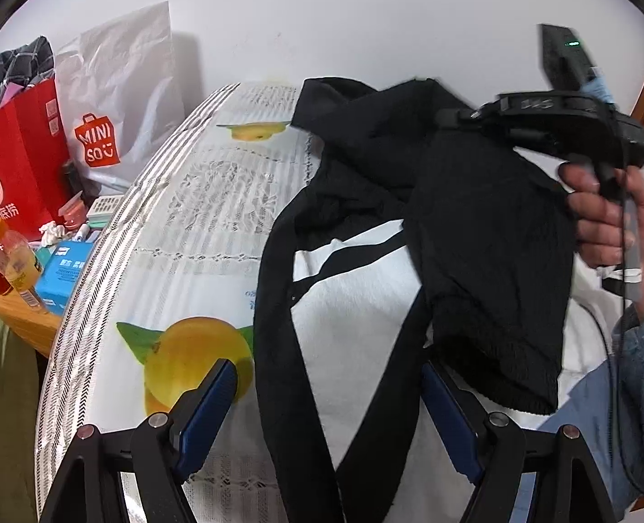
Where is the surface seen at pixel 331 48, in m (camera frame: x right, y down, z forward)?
(0.013, -0.348, 0.358)

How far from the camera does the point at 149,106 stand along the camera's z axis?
320mm

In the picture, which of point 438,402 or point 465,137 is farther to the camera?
point 465,137

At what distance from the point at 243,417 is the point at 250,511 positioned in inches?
1.68

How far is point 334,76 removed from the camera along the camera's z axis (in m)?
0.40

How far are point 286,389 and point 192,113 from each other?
33.3 centimetres

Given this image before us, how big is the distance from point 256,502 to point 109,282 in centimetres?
13.7

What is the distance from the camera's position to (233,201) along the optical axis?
0.604ft

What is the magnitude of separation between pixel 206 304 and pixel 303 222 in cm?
6.8

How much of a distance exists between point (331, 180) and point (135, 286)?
0.14 m

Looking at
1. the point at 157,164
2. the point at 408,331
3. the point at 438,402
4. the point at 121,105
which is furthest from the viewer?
the point at 121,105

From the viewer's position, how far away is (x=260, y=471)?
0.289 ft

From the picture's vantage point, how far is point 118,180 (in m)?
0.36

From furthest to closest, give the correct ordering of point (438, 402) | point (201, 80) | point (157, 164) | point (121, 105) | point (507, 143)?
point (201, 80) > point (121, 105) > point (157, 164) > point (507, 143) > point (438, 402)

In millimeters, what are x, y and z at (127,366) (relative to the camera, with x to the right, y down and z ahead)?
(-92, 46, 101)

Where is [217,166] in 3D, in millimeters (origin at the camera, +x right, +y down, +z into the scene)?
(-84, -78, 208)

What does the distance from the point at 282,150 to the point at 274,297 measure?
0.17 metres

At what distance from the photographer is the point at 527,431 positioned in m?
0.06

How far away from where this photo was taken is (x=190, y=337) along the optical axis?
0.392 ft

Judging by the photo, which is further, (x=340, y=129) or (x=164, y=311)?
(x=340, y=129)

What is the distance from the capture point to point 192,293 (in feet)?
0.44

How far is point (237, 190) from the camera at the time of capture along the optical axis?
192mm

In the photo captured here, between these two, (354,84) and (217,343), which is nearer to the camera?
(217,343)
